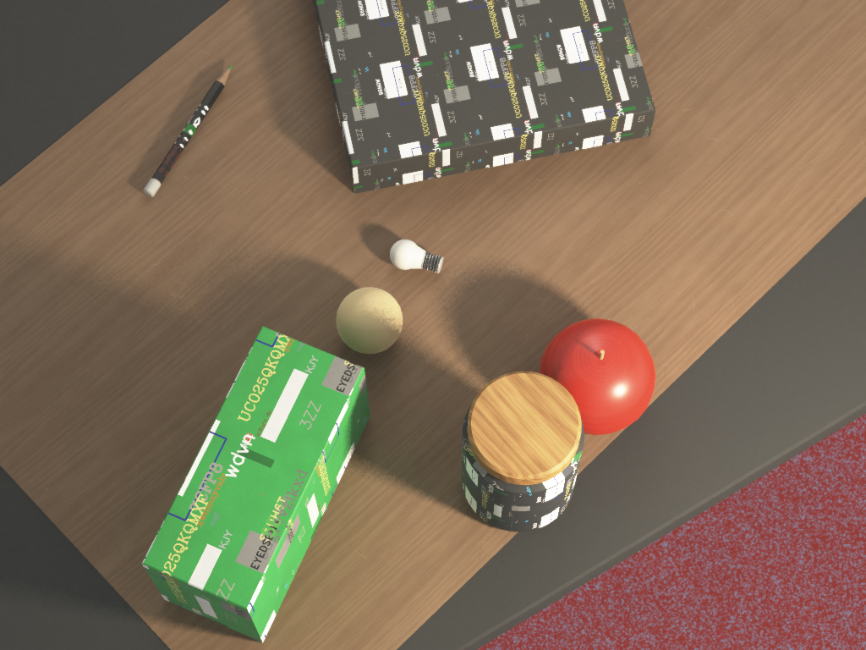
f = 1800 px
The pencil at pixel (x=186, y=134) and point (x=323, y=421) differ in depth, and the closer of them is point (x=323, y=421).
In this image, the depth of the jar at pixel (x=521, y=451) is roughly 40.5 inches.
The box at pixel (x=260, y=484) lies at roughly 41.1 inches from the camera.
Between point (x=215, y=570) and point (x=474, y=5), the lens is nearest to point (x=215, y=570).
The actual distance between point (x=630, y=378) and the pencil at pixel (x=186, y=134) is close to 13.9 inches.
The range from the camera to point (x=830, y=116) is 48.5 inches.
The camera is separated from the ball at pixel (x=369, y=320) by 44.7 inches.
